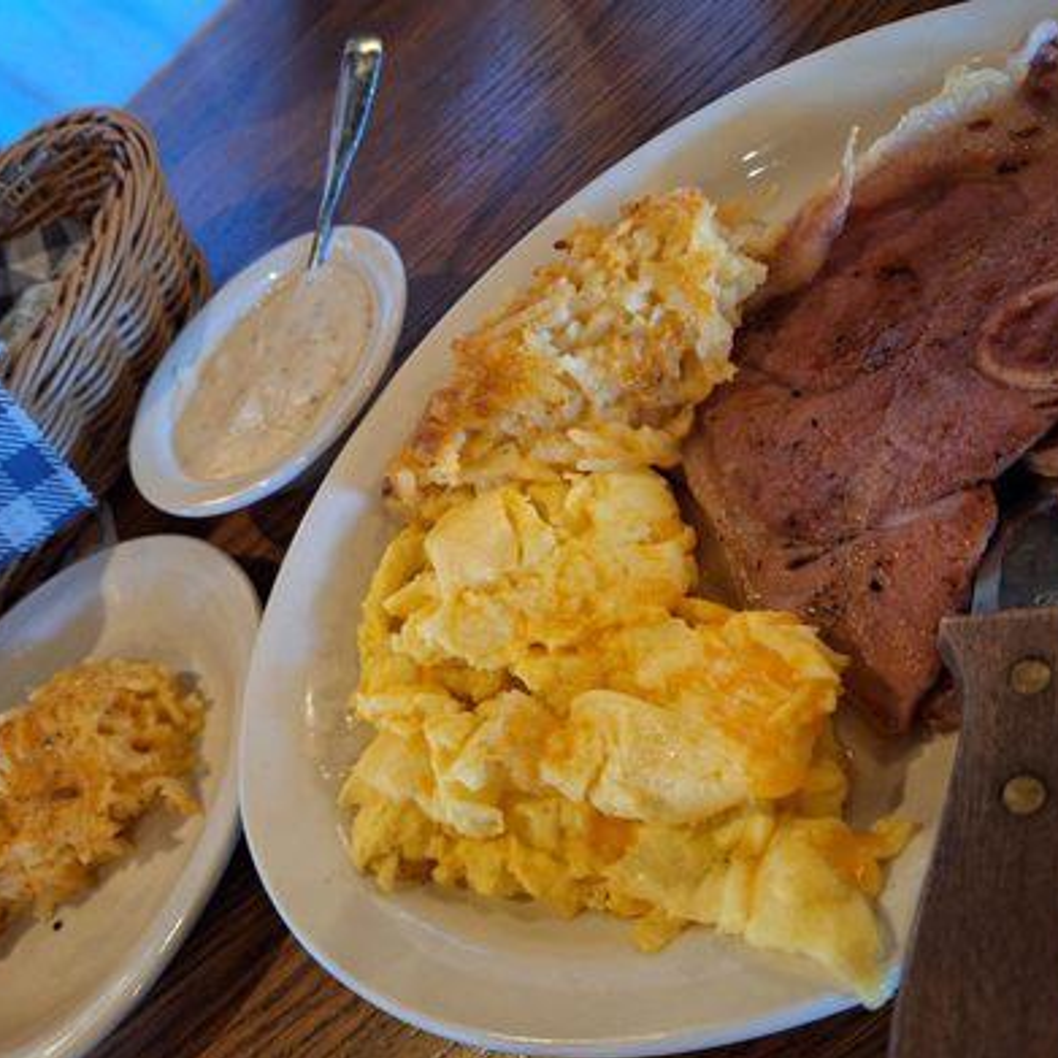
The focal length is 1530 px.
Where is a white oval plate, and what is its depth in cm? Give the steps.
Pixel: (204, 342)
Endpoints: (144, 496), (391, 244)
Span in pixels = √((391 − 144)² + (496 − 244)²) = 353 px
Actual span ≈ 11.4 cm
Depth = focal length × actual span ÷ span in pixels = 1530 × 11.4 ÷ 353 = 49.4 cm
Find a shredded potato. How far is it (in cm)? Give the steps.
Pixel: (588, 358)
Endpoints: (399, 507), (737, 239)
Span in pixels = √((737 − 399)² + (507 − 239)²) = 431 px
Actual span ≈ 11.8 cm
Depth = focal length × actual span ÷ span in pixels = 1530 × 11.8 ÷ 431 = 41.9 cm
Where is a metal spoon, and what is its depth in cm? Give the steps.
Pixel: (345, 133)
Endpoints: (312, 269), (369, 36)
Span in pixels = √((369 − 312)² + (269 − 36)²) = 240 px
Actual span ≈ 8.4 cm
Depth = focal length × actual span ÷ span in pixels = 1530 × 8.4 ÷ 240 = 53.5 cm
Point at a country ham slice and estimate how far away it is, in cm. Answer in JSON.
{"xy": [970, 331], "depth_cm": 36.7}
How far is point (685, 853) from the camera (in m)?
0.354
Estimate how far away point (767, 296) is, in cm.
42.2
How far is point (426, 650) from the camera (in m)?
0.404
